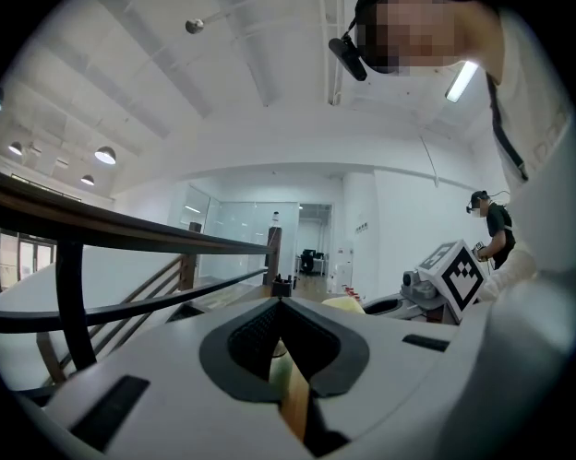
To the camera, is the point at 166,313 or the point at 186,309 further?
the point at 186,309

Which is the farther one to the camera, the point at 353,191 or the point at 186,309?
the point at 353,191

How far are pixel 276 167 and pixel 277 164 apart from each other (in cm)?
8.3

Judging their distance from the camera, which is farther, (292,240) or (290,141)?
(292,240)

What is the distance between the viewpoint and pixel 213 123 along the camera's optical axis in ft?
7.888

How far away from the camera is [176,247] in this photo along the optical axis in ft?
1.314

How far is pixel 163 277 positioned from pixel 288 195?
3557 mm

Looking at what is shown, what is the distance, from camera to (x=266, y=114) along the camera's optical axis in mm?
2174

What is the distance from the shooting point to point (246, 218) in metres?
4.196

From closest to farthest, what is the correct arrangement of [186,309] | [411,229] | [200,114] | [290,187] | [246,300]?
[246,300] < [411,229] < [186,309] < [200,114] < [290,187]

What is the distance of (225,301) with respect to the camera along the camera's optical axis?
246.6cm

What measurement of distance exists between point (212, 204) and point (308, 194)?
122.32 inches

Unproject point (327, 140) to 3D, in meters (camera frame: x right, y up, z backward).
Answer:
(0.604, 1.367, -1.878)

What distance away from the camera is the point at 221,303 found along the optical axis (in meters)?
2.345

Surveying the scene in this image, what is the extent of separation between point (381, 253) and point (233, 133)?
313.4 cm

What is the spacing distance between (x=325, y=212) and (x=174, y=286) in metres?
4.882

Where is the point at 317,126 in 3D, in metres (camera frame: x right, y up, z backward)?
(0.483, 1.694, -1.956)

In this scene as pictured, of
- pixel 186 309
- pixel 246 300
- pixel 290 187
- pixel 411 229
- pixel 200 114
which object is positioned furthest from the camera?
pixel 290 187

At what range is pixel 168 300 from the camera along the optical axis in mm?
354

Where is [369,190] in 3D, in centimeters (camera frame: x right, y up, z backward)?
(127.9, 62.0, -196.9)

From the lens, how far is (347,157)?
1782mm

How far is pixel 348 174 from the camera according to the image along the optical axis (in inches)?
132.69

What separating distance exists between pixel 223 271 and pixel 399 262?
4369 millimetres
